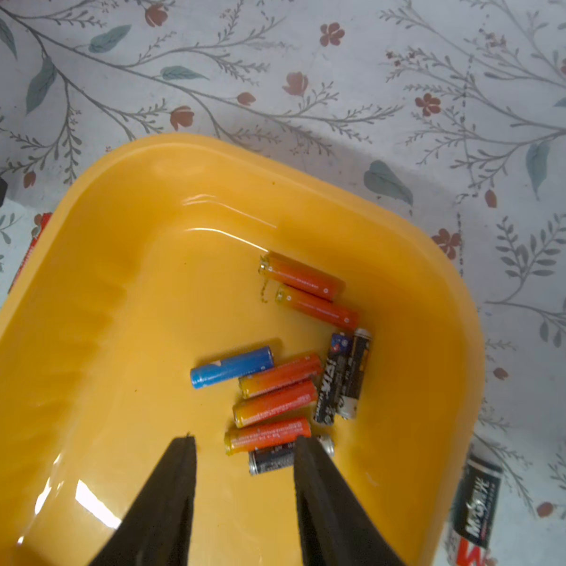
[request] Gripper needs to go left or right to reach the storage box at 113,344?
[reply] left
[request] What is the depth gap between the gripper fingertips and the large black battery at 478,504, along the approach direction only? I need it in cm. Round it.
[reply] 3 cm
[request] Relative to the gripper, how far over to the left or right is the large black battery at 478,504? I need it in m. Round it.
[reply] right: 0.11 m
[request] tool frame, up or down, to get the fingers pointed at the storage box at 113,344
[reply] down
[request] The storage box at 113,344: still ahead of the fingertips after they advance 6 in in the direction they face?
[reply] no
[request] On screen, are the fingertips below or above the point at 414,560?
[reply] above
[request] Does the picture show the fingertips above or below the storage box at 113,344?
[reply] below
